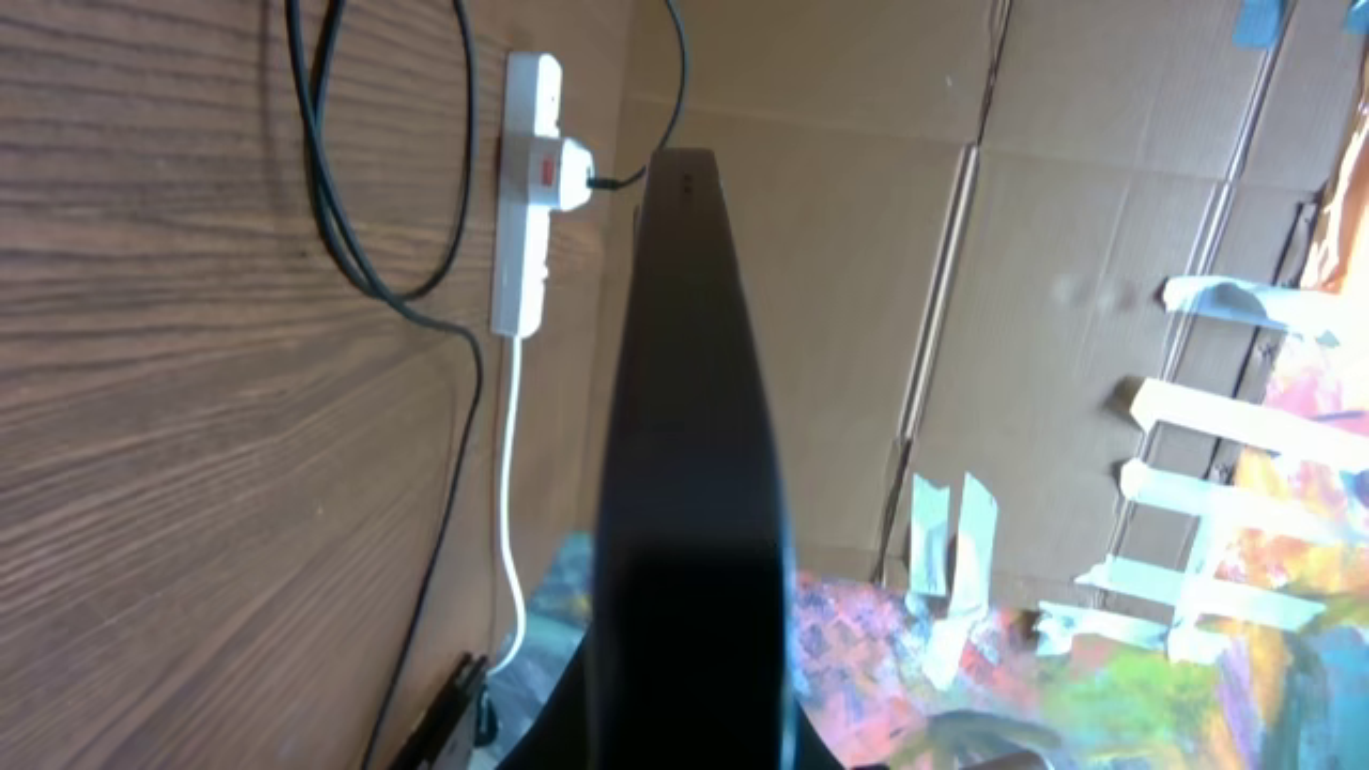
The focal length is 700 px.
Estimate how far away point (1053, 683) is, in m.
0.99
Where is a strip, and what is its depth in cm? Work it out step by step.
Pixel: (1124, 576)
Opposite edges: (1092, 570), (1311, 619)
Size in pixels = √((1311 - 1092)² + (619 - 570)²) = 224 px
Physical size ≈ 29.5 cm
Depth = focal length · physical size / size in pixels = 700 · 29.5 / 224 = 92.2 cm
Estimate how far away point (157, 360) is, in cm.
22.9
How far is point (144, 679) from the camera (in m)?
0.24
